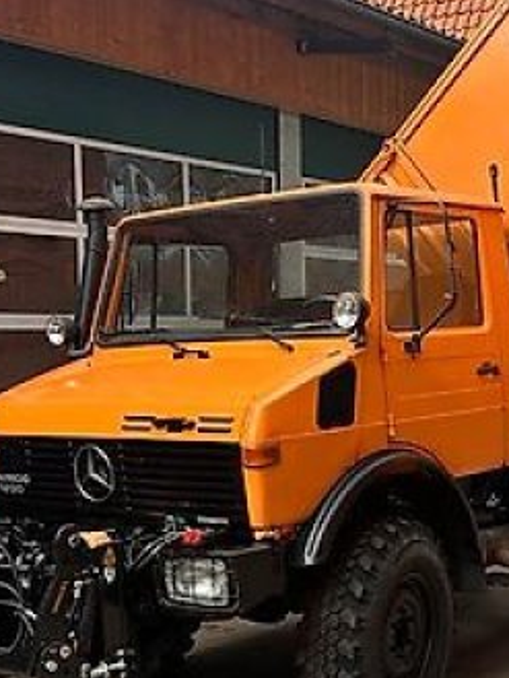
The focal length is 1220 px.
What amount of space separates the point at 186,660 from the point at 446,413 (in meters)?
2.15

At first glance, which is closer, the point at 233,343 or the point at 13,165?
the point at 233,343

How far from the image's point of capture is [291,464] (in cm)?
456

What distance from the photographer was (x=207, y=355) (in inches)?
208

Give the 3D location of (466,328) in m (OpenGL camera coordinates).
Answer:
(0.98, 0.05, -5.58)

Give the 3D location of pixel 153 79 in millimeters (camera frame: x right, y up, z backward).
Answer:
(-771, 2008, -9734)

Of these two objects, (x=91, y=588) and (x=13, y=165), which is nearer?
(x=91, y=588)

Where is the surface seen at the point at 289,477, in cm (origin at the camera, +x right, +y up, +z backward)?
(13, -52, -456)

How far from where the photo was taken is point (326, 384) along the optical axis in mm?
4720

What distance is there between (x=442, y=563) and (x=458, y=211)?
1648 millimetres

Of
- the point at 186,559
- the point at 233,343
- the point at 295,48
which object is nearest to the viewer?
the point at 186,559

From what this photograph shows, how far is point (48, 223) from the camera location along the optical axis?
8.96 metres

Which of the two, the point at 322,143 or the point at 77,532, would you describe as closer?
the point at 77,532

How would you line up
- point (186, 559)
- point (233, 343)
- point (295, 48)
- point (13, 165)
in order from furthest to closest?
point (295, 48)
point (13, 165)
point (233, 343)
point (186, 559)

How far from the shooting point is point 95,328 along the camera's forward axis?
19.5 feet

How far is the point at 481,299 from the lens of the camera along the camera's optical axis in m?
5.73

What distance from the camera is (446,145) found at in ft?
21.1

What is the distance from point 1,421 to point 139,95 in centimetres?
483

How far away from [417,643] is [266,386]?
133 cm

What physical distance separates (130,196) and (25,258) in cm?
115

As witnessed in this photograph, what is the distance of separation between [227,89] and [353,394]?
5921mm

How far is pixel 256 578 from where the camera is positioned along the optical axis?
4.40 meters

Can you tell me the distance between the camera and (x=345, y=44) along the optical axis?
1111 centimetres
